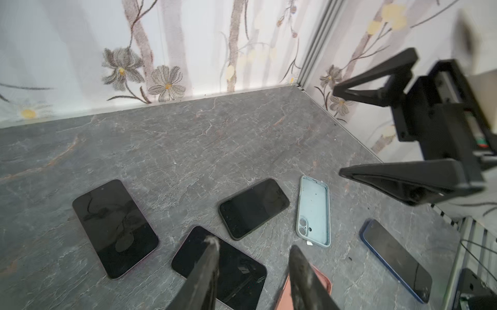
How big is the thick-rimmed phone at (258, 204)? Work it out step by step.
Real size ≈ 15.3 cm
Edges: (223, 223), (284, 192)
Size in pixels = √((284 − 223)² + (223 − 192)²) = 68 px
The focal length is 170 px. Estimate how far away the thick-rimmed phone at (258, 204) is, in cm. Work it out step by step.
Depth = focal length × real size ÷ size in pixels = 170 × 15.3 ÷ 68 = 38.2 cm
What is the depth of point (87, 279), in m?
0.238
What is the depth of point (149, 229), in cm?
28.6
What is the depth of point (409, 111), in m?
0.201
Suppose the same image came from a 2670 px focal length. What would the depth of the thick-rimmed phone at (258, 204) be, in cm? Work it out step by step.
Depth = focal length × real size ÷ size in pixels = 2670 × 15.3 ÷ 68 = 600.8 cm
